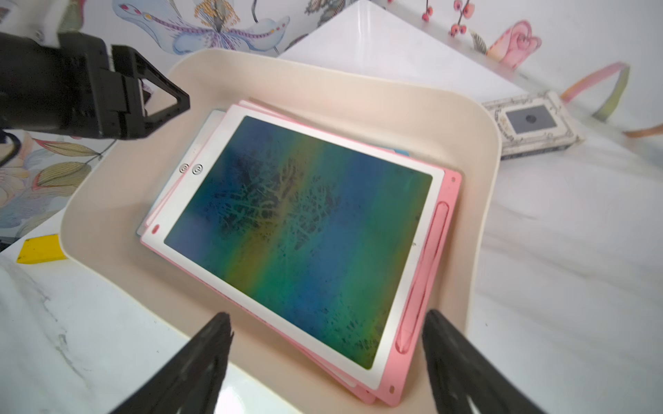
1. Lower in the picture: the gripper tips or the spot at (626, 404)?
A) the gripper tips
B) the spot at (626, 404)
B) the spot at (626, 404)
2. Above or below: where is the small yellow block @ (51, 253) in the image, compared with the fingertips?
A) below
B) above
B) above
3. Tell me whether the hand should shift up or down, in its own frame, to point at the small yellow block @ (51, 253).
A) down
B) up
A) down
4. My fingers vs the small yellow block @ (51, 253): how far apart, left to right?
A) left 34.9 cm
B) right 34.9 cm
A) left 34.9 cm
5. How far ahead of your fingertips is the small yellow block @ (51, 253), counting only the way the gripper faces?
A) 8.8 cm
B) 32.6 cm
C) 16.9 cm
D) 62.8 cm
C) 16.9 cm
